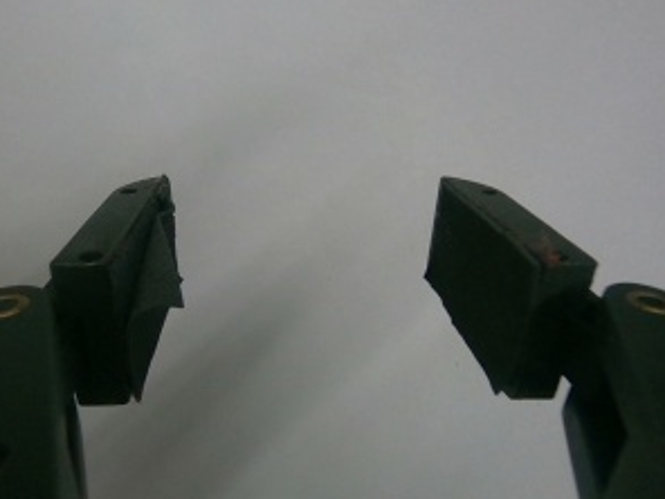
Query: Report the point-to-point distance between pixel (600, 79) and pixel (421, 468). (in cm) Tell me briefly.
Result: In the real scene, pixel (600, 79) and pixel (421, 468) are separated by 17.0cm, point to point.
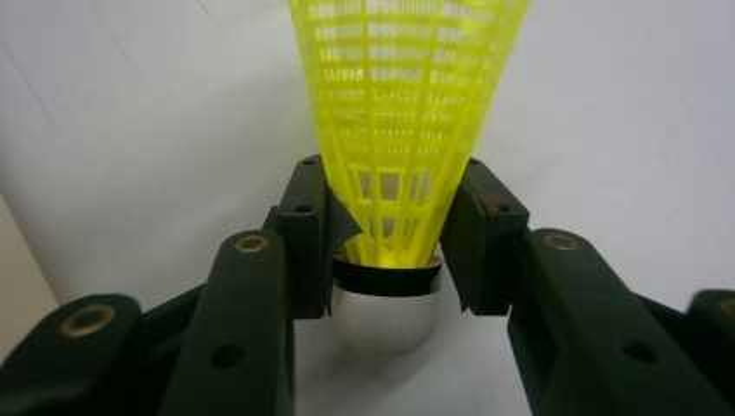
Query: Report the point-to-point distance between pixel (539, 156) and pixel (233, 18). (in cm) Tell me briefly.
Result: In the real scene, pixel (539, 156) and pixel (233, 18) are separated by 11.4cm, point to point.
